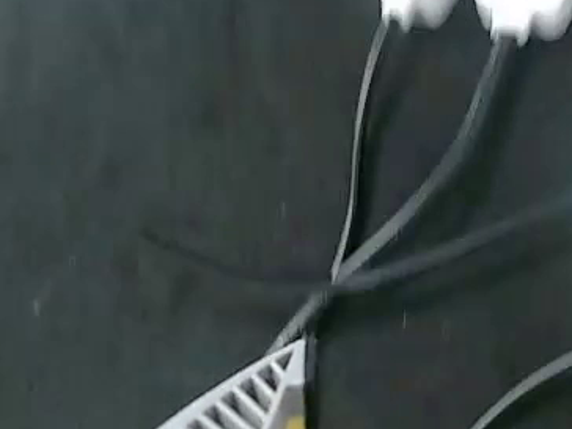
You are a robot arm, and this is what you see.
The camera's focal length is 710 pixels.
From this vantage point, how far off is pixel 52,428 (mm)? Leave out the unit.
234
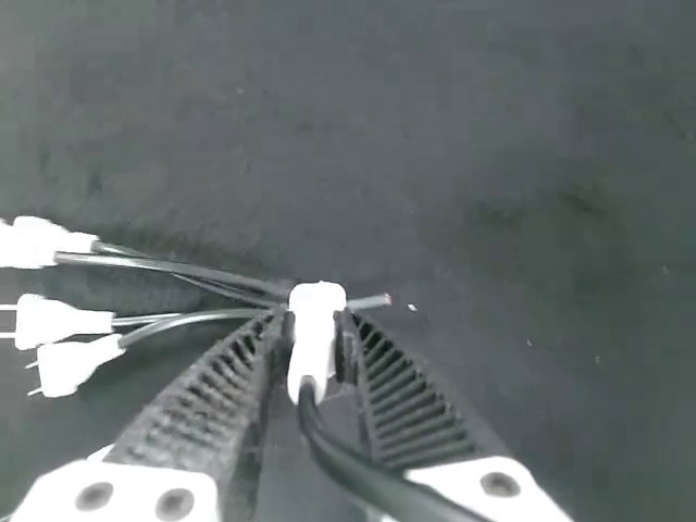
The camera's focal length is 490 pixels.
From this vantage point, how far off is pixel 518,23 (mm)? Leave out the unit.
242
